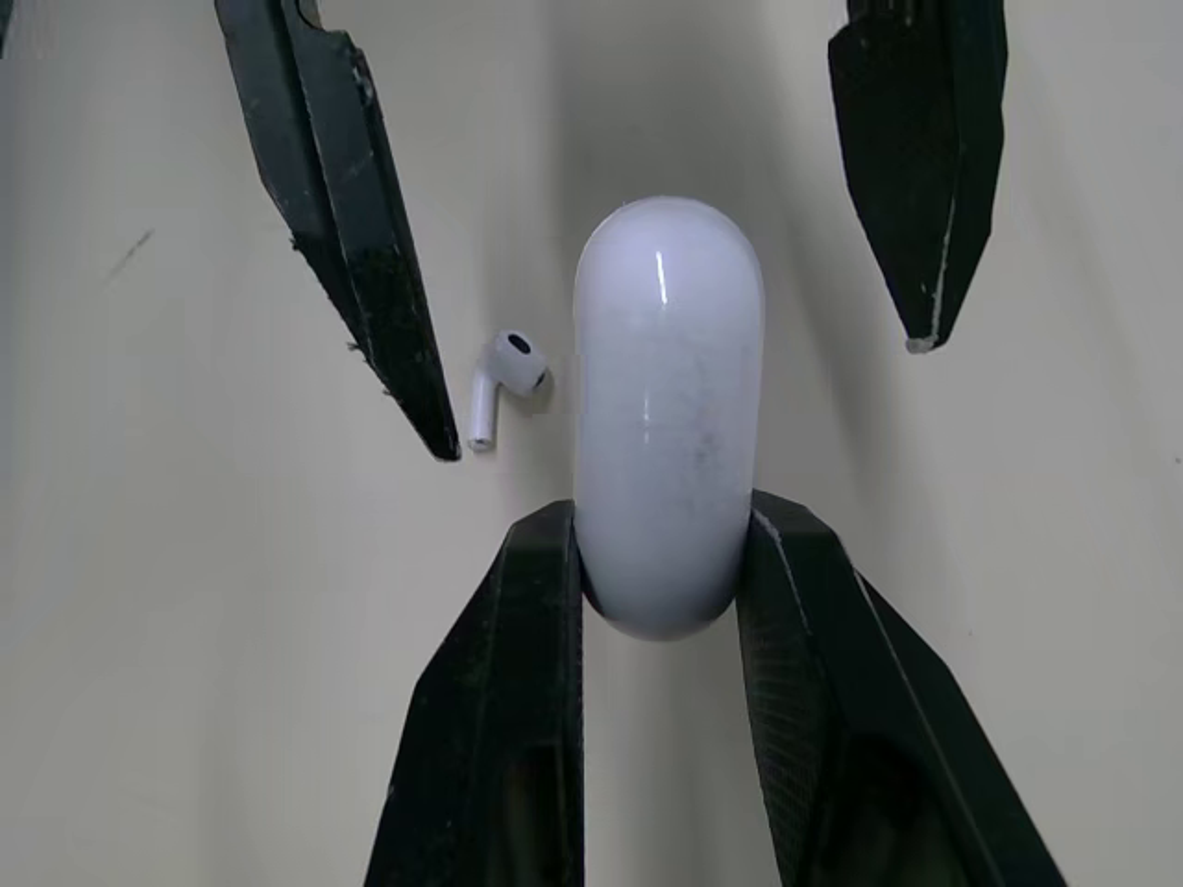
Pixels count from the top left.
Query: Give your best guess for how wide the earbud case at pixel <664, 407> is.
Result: 2.0 centimeters
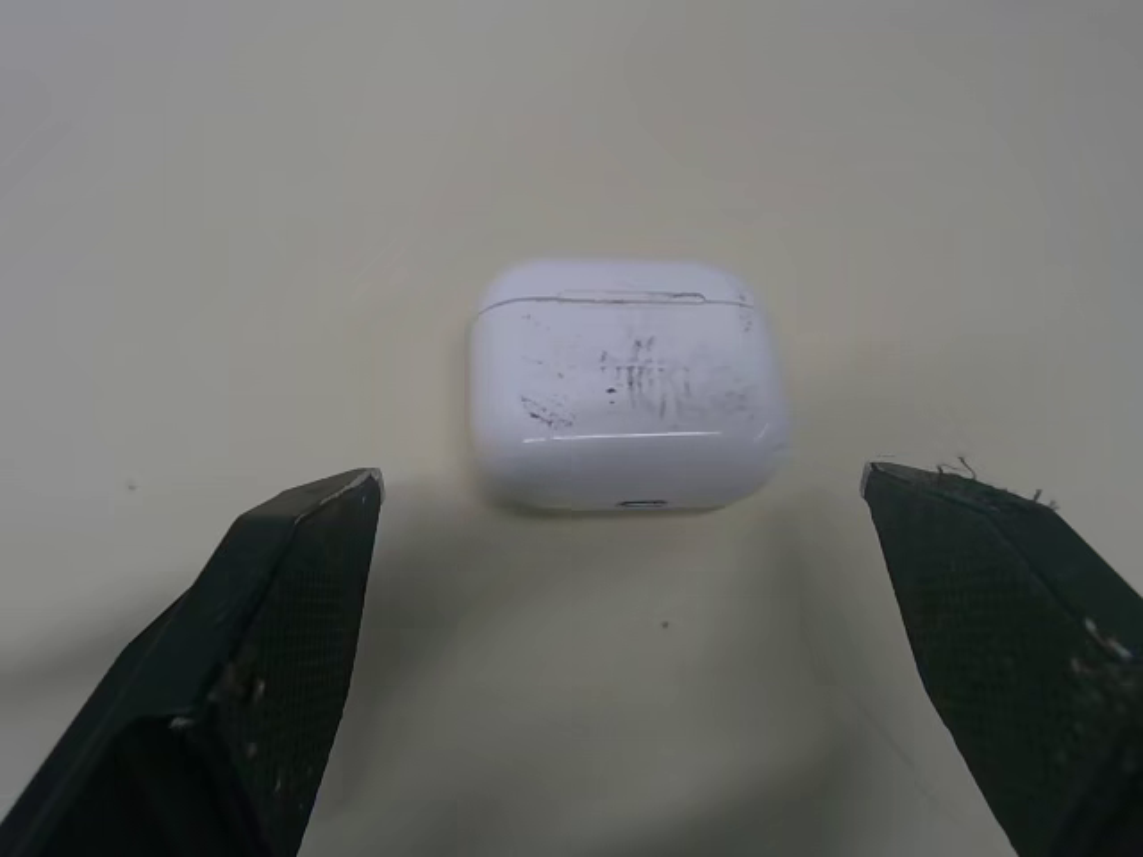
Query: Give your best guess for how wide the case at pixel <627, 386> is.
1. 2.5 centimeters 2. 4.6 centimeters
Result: 2. 4.6 centimeters
